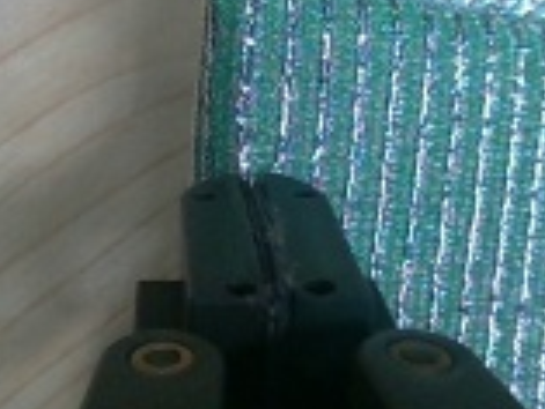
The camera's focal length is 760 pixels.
Please determine how far apart the green sponge at <449, 147> and the surface at <432, 98> are. (in centimetres) Roughly is fine. Leave out the unit.

1

Give the depth of the green sponge at <449, 147> relative to the camera. (in centimetres) Roughly is fine. Leave out the unit.

13

please estimate depth for the surface at <154, 147>
(in centimetres) Roughly is fine. Leave out the unit.

13

Estimate how far the surface at <432, 136> lies from the surface at <522, 220> in the physical scene. (in centimetres) Roughly is fine. Leave out the unit.

2

